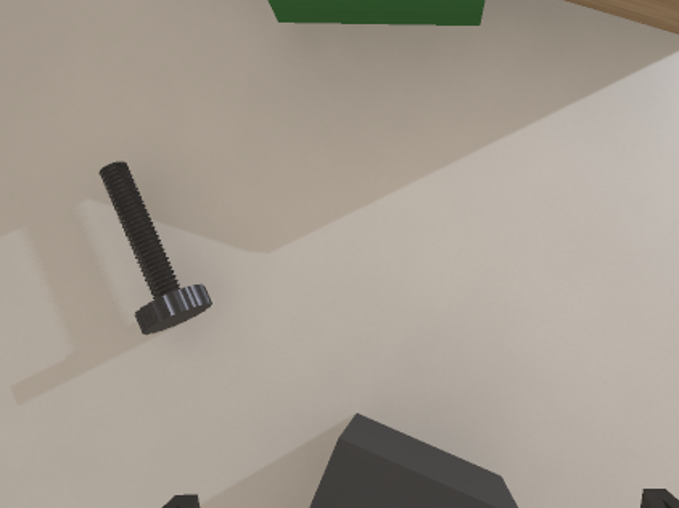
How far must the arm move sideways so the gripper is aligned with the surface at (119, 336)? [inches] left: 2.5 inches
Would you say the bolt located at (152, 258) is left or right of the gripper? left
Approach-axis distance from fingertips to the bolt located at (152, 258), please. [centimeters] about 3.6 centimeters
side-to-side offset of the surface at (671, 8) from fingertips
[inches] right: 2.1 inches
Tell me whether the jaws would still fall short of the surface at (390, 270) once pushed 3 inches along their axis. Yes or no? no
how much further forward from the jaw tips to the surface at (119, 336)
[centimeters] about 3.5 centimeters
